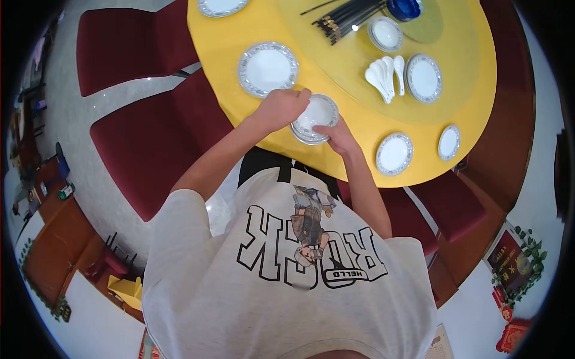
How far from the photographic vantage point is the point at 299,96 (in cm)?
34.6

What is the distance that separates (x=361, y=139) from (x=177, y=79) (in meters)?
1.40

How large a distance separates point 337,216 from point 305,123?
23.0 cm

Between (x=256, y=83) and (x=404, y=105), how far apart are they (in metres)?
0.52

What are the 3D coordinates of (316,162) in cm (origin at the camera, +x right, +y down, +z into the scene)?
(9.3, -4.7, 61.5)

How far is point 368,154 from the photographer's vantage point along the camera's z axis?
2.012 feet

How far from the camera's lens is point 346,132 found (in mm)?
428

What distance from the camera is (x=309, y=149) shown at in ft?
1.97

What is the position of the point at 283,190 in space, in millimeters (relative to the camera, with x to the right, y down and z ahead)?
(-10, 27, 360)

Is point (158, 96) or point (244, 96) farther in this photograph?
point (158, 96)

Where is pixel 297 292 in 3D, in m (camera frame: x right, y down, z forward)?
(0.011, 0.137, 0.185)

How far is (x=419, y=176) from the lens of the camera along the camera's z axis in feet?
2.20

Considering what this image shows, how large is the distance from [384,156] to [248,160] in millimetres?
514

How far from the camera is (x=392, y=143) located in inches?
23.10

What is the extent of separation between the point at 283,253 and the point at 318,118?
319mm

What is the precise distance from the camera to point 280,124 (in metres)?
0.36

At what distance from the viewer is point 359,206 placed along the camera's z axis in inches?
16.02

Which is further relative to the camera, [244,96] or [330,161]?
[330,161]

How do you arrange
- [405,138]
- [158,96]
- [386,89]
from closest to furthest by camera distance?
[386,89], [405,138], [158,96]

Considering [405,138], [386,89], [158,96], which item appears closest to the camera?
[386,89]

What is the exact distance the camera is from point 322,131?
17.16 inches

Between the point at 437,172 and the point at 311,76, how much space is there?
0.71m

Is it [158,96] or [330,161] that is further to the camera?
[158,96]
